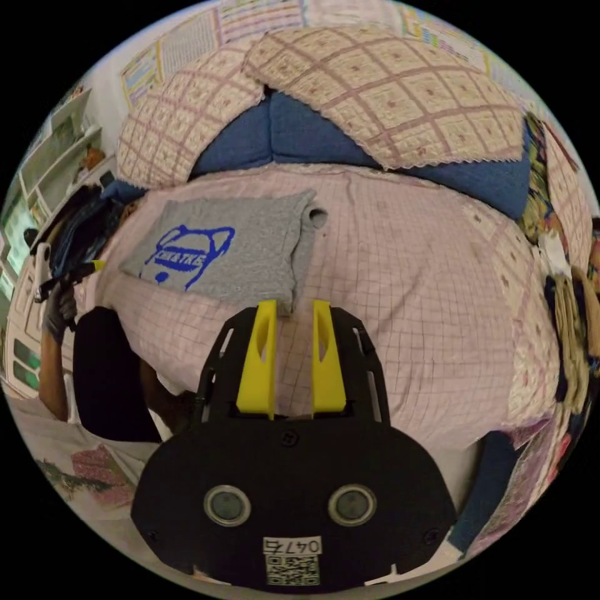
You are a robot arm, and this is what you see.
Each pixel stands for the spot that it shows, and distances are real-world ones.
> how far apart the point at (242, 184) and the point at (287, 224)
around 0.399 meters
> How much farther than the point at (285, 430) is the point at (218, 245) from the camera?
around 0.346 meters
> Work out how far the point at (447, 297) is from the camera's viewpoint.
around 0.283 meters
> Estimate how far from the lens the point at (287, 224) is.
around 0.341 meters
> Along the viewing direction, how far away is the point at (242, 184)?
around 0.553 meters
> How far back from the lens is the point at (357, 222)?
around 0.396 meters
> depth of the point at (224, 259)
around 0.365 meters
